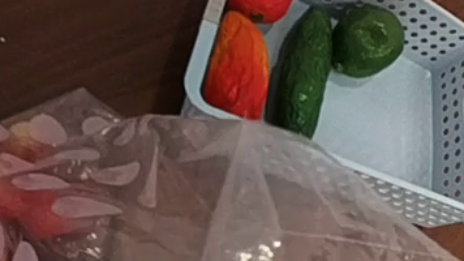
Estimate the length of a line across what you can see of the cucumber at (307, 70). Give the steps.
Real size ≈ 4.2 cm
Opposite edges: (279, 64), (328, 75)
Size in pixels = √((328 − 279)² + (75 − 64)²) = 50 px
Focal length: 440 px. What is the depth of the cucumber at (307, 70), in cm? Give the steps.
Depth = focal length × real size ÷ size in pixels = 440 × 4.2 ÷ 50 = 37.0 cm
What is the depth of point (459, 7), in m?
0.559
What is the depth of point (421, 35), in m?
0.426
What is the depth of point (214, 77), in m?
0.329
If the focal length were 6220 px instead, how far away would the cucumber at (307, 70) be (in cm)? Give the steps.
Depth = focal length × real size ÷ size in pixels = 6220 × 4.2 ÷ 50 = 522.5 cm
